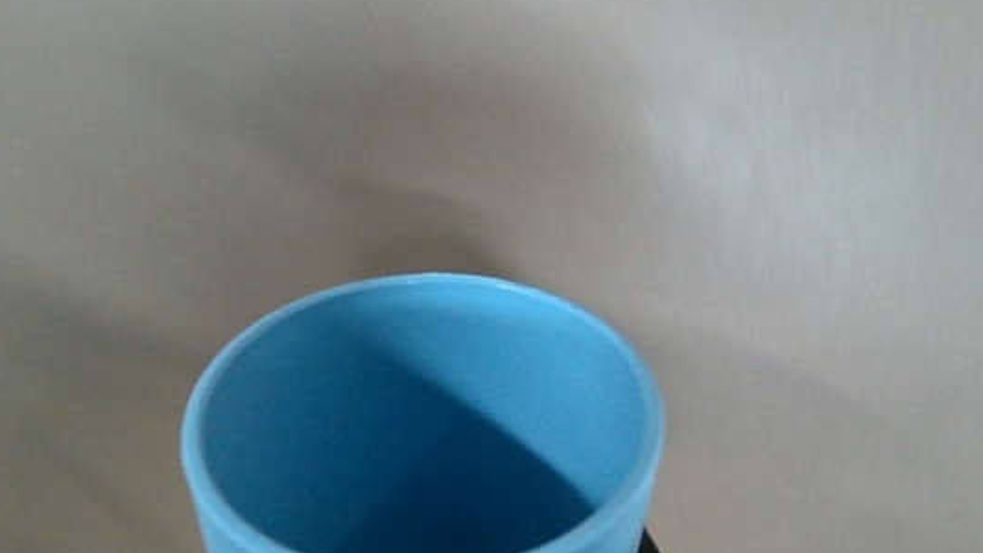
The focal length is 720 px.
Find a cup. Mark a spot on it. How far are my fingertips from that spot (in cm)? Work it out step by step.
Where the fingertips would meet: at (439, 544), depth ≈ 16.4 cm
Cup: at (421, 452), depth ≈ 16.4 cm
Ahead = object depth - fingertip depth = 16.4 - 16.4 = 0.0 cm
Right of the fingertips ≈ -0.4 cm
Down from the fingertips ≈ -2.1 cm
Total distance = sqrt(ahead^2 + right^2 + down^2) = sqrt(0.0^2 + (-0.4)^2 + (-2.1)^2) = 2.1 cm
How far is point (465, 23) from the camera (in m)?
0.193
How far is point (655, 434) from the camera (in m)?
0.114
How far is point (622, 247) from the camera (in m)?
0.205
